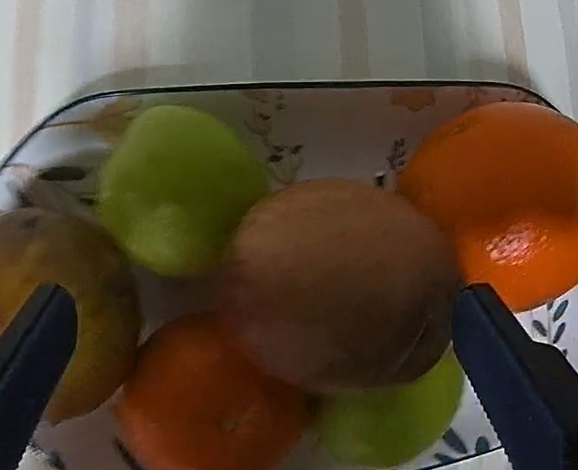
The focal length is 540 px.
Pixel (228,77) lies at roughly 208 millimeters from the camera.
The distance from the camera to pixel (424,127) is 207 millimeters.
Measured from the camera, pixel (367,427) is 170 millimeters away.
